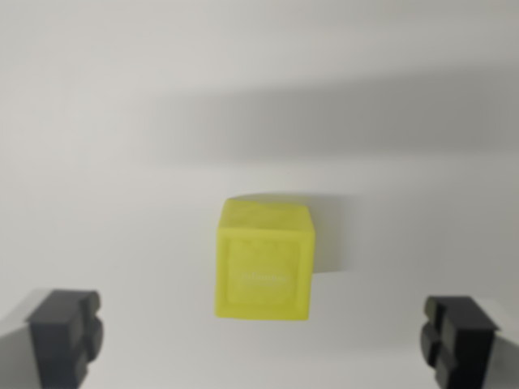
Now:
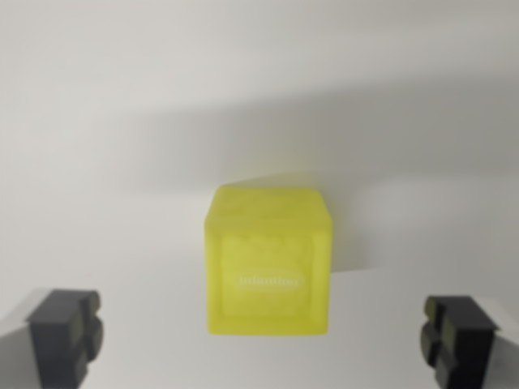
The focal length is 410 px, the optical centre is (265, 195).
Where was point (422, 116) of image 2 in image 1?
[391, 150]
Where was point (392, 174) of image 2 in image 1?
[366, 195]
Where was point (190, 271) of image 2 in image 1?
[198, 267]
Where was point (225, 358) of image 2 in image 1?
[223, 341]
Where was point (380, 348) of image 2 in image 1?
[352, 337]
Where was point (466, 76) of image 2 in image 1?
[427, 121]
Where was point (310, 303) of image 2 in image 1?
[295, 296]
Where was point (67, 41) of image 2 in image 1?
[109, 78]
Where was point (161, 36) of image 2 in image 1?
[186, 78]
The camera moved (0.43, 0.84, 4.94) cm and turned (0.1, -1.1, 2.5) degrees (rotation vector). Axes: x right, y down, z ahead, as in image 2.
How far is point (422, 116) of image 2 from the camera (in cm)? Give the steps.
Same point in image 1: (391, 150)
Lens distortion: small
Without the rotation = (391, 150) rotated by (-0.1, 1.1, -2.5) degrees = (398, 145)
Parallax in y = 145 - 116 = 29 px
Pixels from centre = 145 - 195 = -50 px
Depth = (focal length * move down - pixels from centre * move ahead) / parallax = (410 * 0.84 - (-50) * 4.94) / 29 = (344.4 - (-247)) / 29 = 591.4 / 29 = 20.4 cm
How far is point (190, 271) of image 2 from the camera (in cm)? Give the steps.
Same point in image 1: (198, 267)
Lens distortion: small
Without the rotation = (198, 267) rotated by (-0.1, 1.1, -2.5) degrees = (209, 270)
Parallax in x = 209 - 190 = 19 px
Pixels from centre = 209 - 265 = -56 px
Depth = (focal length * move right - pixels from centre * move ahead) / parallax = (410 * 0.43 - (-56) * 4.94) / 19 = (176.3 - (-276.64)) / 19 = 452.94 / 19 = 23.8 cm
